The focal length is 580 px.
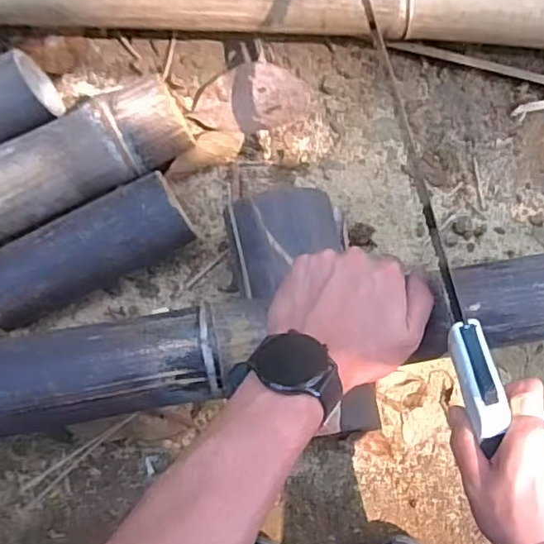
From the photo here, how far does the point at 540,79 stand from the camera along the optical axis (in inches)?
23.48

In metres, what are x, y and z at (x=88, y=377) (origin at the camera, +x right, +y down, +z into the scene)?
(-0.116, 0.076, 0.421)

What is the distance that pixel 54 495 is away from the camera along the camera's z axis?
1.879 ft

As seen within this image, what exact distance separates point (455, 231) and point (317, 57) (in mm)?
211

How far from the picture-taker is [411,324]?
0.383 metres

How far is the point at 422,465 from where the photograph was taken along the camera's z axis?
0.555 m

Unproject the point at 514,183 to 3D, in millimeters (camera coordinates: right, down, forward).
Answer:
(251, -89, 584)

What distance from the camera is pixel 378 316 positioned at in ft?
1.243

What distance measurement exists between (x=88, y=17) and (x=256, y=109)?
5.72 inches

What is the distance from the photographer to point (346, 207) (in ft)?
1.935

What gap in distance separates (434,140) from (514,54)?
0.121 m

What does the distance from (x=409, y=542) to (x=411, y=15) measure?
48.2 centimetres

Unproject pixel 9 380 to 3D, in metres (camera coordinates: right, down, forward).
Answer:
(-0.167, 0.080, 0.431)

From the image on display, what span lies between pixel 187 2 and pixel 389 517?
0.496m

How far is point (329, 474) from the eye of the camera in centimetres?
56.0

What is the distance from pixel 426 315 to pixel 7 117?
15.45 inches

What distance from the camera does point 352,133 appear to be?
60.5 cm

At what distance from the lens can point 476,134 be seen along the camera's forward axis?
0.595 m
